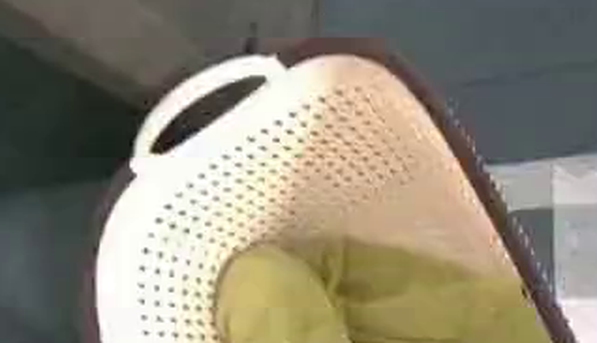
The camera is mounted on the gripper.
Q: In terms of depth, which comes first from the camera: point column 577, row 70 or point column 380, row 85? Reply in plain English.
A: Point column 380, row 85, I think.
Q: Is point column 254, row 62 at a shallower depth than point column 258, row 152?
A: Yep
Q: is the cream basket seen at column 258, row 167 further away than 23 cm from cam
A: Yep
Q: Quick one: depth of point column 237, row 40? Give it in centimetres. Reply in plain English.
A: Somewhere near 57.5 cm.
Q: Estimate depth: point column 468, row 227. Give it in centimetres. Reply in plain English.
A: The depth is 50.2 cm.
